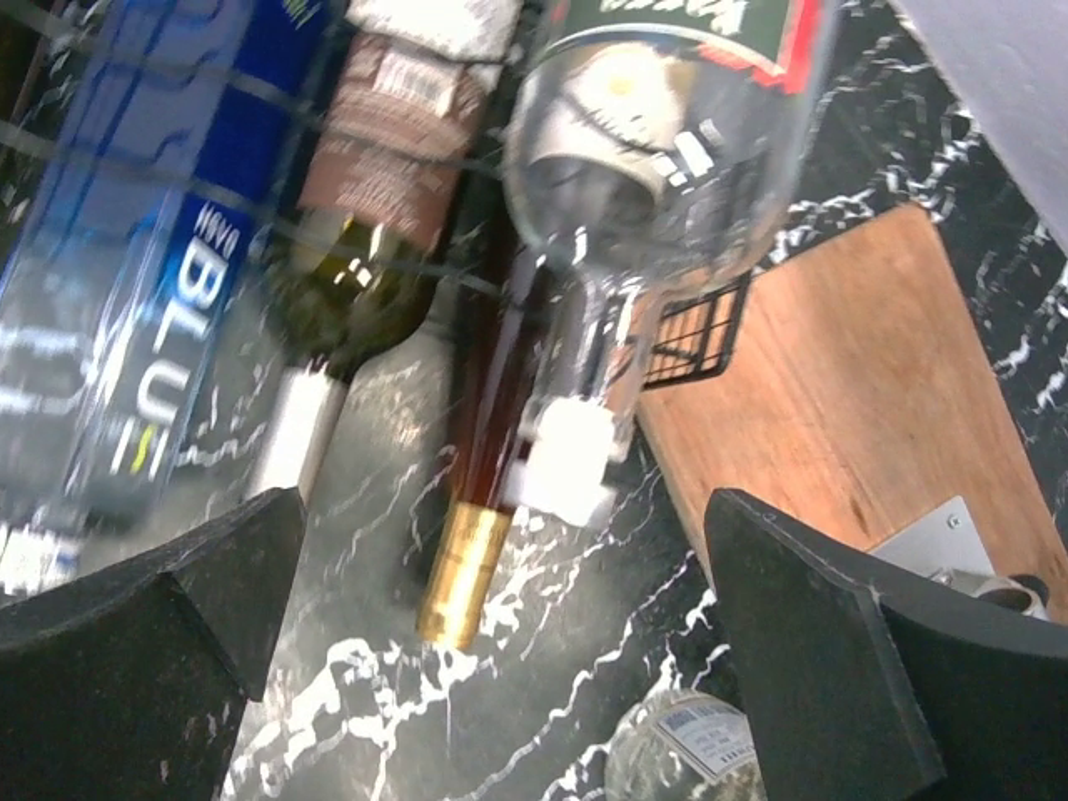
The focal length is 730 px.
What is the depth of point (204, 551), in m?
0.103
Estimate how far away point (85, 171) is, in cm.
27.2
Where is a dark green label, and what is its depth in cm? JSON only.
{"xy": [758, 42], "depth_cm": 19.4}
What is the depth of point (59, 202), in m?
0.270
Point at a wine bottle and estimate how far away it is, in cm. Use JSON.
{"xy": [351, 304], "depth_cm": 29.9}
